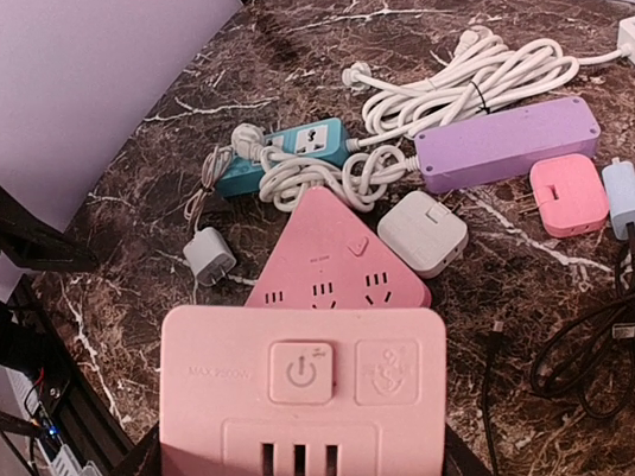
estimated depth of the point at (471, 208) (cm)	32.1
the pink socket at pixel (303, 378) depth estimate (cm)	7.5
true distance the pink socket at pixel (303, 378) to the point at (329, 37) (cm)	54.9
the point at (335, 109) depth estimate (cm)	44.5
